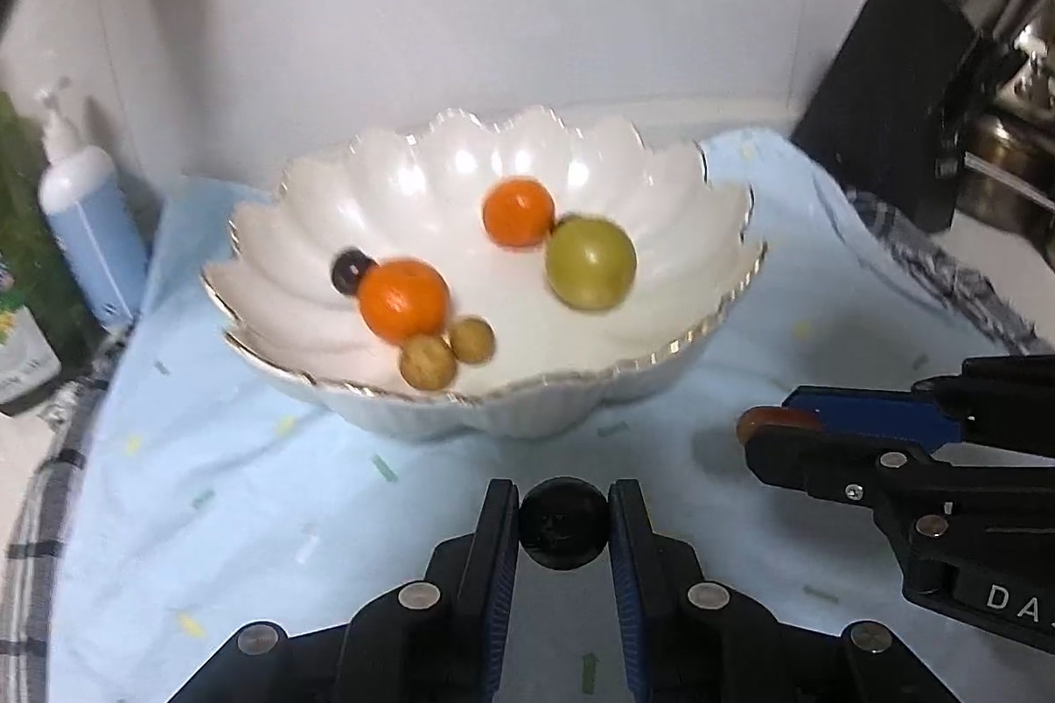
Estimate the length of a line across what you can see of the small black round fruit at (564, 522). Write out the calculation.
Actual span ≈ 2.2 cm
Endpoints: (564, 476), (564, 571)
Apparent span = 571 − 476 = 95 px
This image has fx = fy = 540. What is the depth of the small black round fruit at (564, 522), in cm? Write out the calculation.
Depth = focal length × actual span ÷ apparent span = 540 × 2.2 ÷ 95 = 12.5 cm
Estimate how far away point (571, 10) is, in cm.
35.2
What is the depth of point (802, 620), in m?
0.17
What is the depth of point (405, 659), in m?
0.06
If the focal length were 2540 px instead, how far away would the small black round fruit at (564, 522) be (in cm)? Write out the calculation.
Depth = focal length × actual span ÷ apparent span = 2540 × 2.2 ÷ 95 = 58.8 cm
